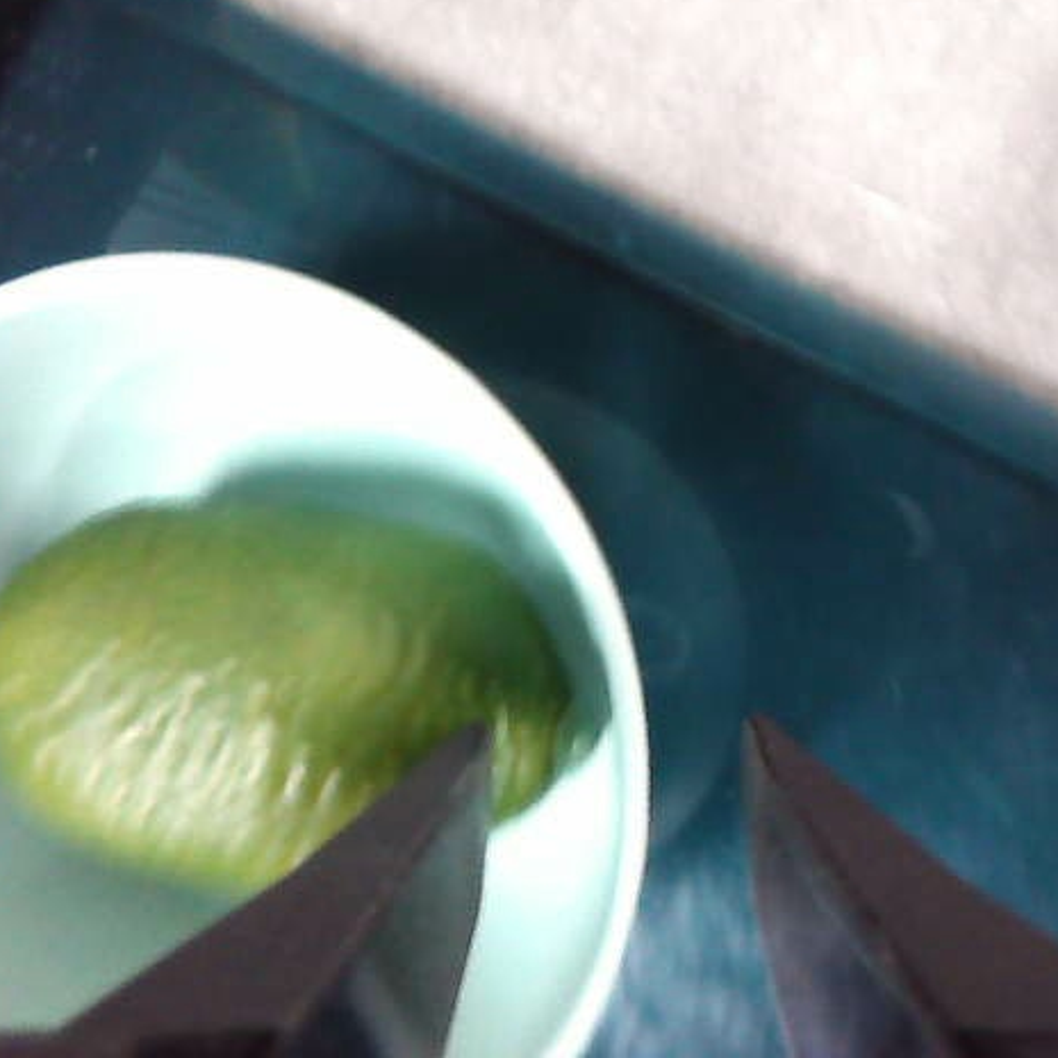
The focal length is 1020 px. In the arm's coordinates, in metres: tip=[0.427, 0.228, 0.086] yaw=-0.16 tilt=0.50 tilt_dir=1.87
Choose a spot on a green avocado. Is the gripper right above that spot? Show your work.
Green avocado: pixel (255, 683)
Spot straight below the gripper: (620, 755)
Offset right in the picture ~ -0.046 m
Offset up in the picture ~ 0.008 m
Picture right, in the arm's axes = (cos(yaw), sin(yaw)) = (cos(-0.16), sin(-0.16)) = (0.987, -0.159)
Picture up, in the arm's axes = (-sin(yaw), cos(yaw)) = (0.159, 0.987)
Move = offset right * picture right + offset up * picture up = -0.046 * (0.987, -0.159) + 0.008 * (0.159, 0.987) = (-0.044, 0.015) m
Target = tip + move = (0.427, 0.228) + (-0.044, 0.015) = (0.383, 0.243) m
Distance to move = sqrt((-0.044)**2 + 0.015**2) = 0.046 m
Lined up (within 0.02 m)? 0.046 >= 0.02, so no
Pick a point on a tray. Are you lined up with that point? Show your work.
Tray: pixel (959, 651)
Spot straight below the gripper: (620, 755)
Offset right in the picture ~ 0.044 m
Offset up in the picture ~ 0.011 m
Picture right, in the arm's axes = (cos(yaw), sin(yaw)) = (cos(-0.16), sin(-0.16)) = (0.987, -0.159)
Picture up, in the arm's axes = (-sin(yaw), cos(yaw)) = (0.159, 0.987)
Move = offset right * picture right + offset up * picture up = 0.044 * (0.987, -0.159) + 0.011 * (0.159, 0.987) = (0.045, 0.004) m
Target = tip + move = (0.427, 0.228) + (0.045, 0.004) = (0.472, 0.232) m
Distance to move = sqrt(0.045**2 + 0.004**2) = 0.045 m
Lined up (within 0.02 m)? 0.045 >= 0.02, so no
